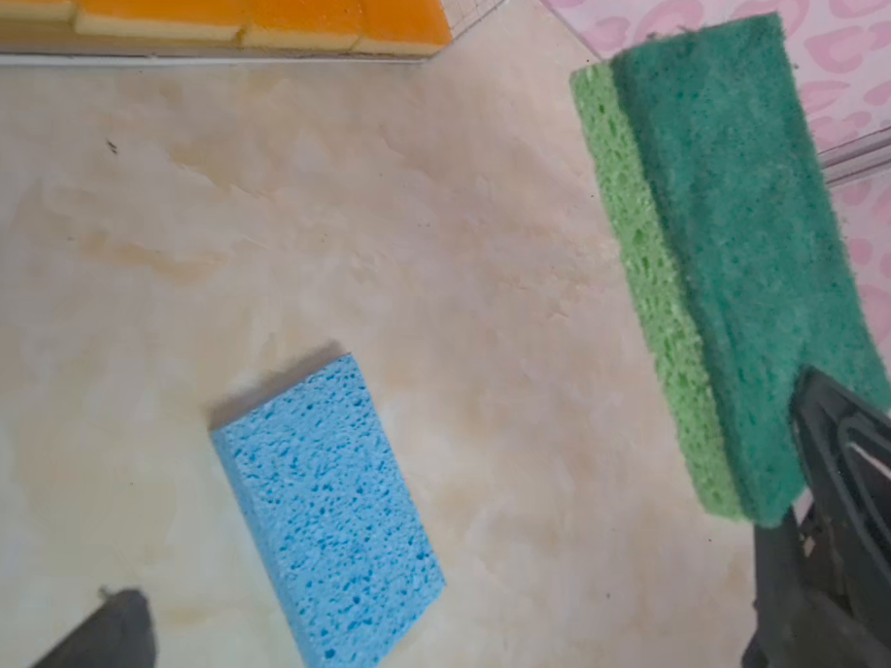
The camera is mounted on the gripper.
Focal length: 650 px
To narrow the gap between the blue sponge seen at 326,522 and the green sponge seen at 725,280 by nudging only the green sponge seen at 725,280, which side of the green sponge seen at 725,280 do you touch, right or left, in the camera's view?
right
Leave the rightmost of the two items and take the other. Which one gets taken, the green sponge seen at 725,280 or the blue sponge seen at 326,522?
the blue sponge
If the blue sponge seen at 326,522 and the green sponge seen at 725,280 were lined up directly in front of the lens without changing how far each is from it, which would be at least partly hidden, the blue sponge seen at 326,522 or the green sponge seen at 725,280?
the blue sponge
